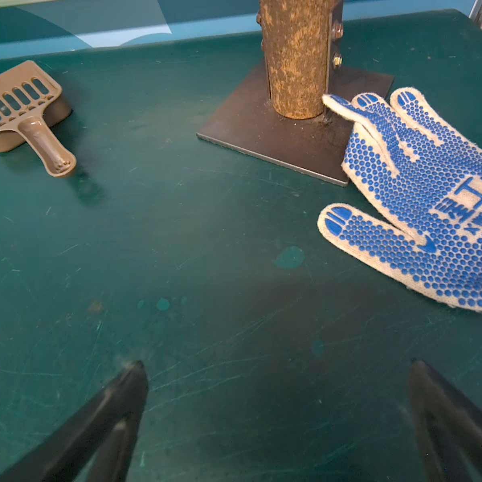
Q: How far away from the viewer does the brown slotted scoop sit?
1. 0.291 m 2. 0.508 m
A: 1
Q: For the fingers to point straight at the blue-dotted glove, how much horizontal and vertical travel is needed?
1. left 0.131 m and up 0.005 m 2. right 0.131 m and up 0.005 m
A: 2
Q: Lateral shift needed to align the end effector with the brown slotted scoop?
1. right 0.281 m 2. left 0.281 m
A: 2
Q: How far away does the blue-dotted glove sit from the point where this was shot?
1. 0.172 m 2. 0.106 m
A: 1
